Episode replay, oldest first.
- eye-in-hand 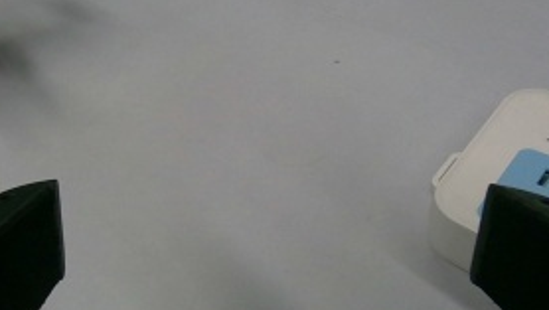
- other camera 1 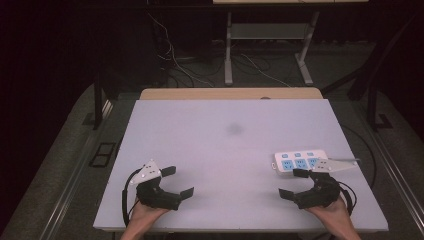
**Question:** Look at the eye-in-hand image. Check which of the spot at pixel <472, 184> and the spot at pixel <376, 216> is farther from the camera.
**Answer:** The spot at pixel <376, 216>

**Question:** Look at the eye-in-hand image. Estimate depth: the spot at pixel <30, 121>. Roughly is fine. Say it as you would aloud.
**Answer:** Two hundred seventy-seven millimetres

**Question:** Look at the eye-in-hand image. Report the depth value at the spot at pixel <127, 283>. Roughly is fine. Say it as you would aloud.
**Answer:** One hundred eighty-five millimetres

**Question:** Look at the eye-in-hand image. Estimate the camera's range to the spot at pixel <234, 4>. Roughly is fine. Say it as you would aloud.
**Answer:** Three hundred fourteen millimetres

